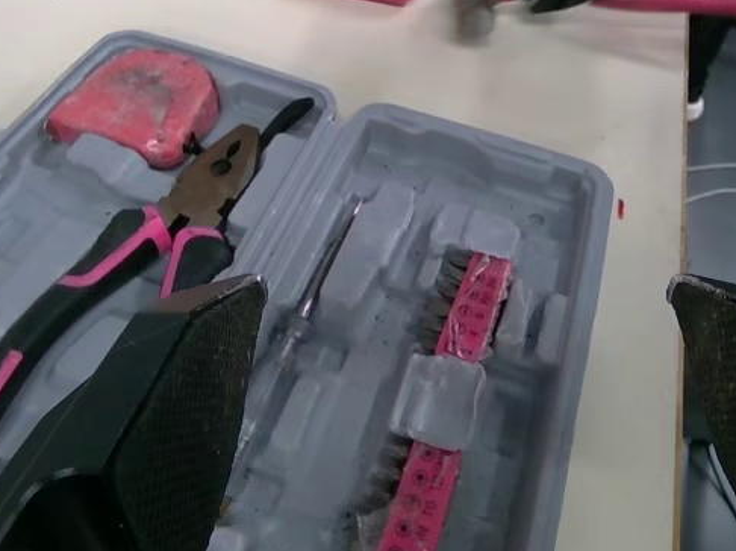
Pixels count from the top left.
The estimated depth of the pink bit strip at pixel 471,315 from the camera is 0.22 m.
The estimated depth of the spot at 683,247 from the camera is 0.27 m.
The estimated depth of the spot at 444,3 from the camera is 0.35 m.
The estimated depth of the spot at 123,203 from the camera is 0.25 m.
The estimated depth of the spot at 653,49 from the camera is 0.34 m.
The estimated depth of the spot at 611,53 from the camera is 0.33 m.
